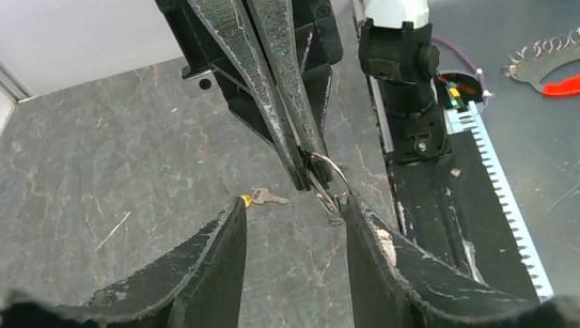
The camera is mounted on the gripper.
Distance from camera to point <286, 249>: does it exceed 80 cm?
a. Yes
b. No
b. No
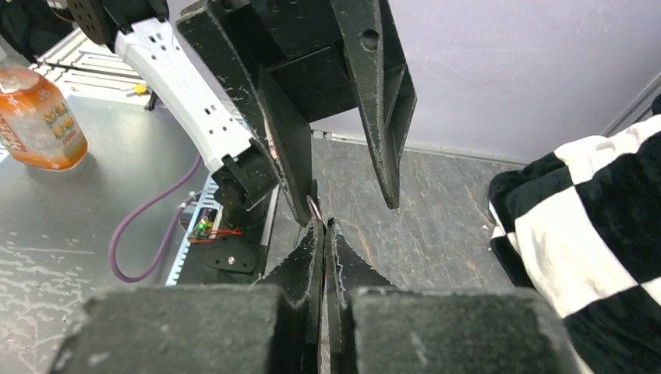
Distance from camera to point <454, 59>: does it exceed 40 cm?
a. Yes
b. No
a. Yes
